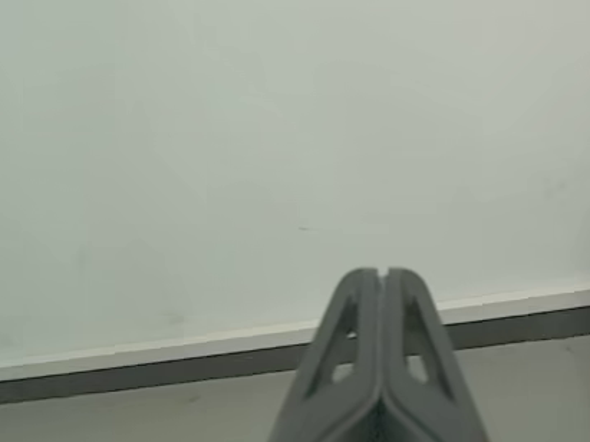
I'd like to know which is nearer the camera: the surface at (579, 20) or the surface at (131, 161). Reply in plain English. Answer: It looks like the surface at (579, 20) is nearer.
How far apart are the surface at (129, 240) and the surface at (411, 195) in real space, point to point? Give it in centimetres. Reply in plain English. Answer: ~33.1 cm
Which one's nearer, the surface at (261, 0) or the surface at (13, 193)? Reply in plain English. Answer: The surface at (261, 0), it seems.
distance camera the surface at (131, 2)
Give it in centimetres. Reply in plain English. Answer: That's 70.2 cm.
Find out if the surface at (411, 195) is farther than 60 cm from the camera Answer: Yep
